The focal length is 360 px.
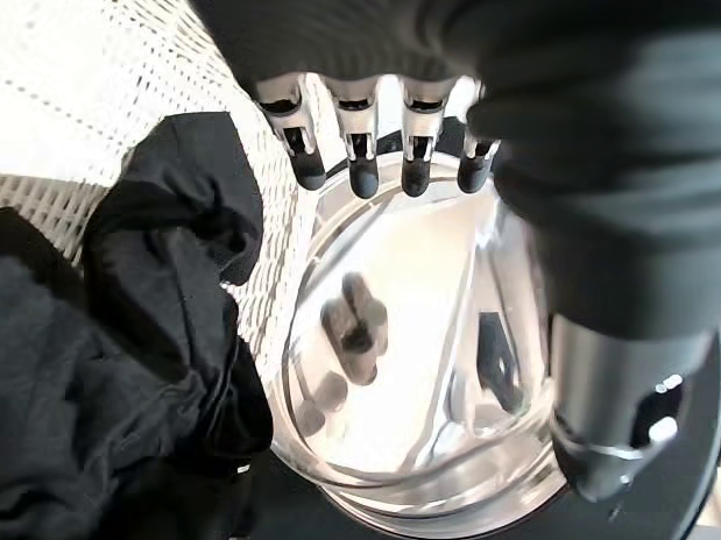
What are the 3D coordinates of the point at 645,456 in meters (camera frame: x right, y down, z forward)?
(0.068, 0.044, 0.083)

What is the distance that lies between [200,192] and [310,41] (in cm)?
17.6

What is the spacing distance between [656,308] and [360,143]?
121mm

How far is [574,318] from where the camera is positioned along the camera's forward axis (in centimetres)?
7.1

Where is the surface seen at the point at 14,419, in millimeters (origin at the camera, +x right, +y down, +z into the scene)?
(-117, 51, 124)

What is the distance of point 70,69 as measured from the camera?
0.220 m

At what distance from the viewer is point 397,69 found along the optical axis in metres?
0.076

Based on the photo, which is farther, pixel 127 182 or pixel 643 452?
pixel 127 182

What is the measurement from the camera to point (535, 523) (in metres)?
0.268

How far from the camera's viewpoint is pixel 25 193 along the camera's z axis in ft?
0.645

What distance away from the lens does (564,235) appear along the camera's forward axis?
0.063 m

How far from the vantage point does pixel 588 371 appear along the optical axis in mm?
75

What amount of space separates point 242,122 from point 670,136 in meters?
0.327

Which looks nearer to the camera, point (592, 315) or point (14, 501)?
point (592, 315)

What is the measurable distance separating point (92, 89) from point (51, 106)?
0.027 meters

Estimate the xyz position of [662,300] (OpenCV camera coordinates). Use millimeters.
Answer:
(50, 5, 60)

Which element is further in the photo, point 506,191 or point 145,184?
point 145,184

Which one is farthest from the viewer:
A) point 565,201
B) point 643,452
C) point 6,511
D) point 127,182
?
point 127,182

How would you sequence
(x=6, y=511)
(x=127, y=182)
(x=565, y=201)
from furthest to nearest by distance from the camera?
(x=127, y=182)
(x=6, y=511)
(x=565, y=201)

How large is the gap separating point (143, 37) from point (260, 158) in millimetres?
111

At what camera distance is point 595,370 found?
0.074 m

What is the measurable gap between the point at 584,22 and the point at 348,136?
0.378 feet

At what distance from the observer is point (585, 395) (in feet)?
0.257
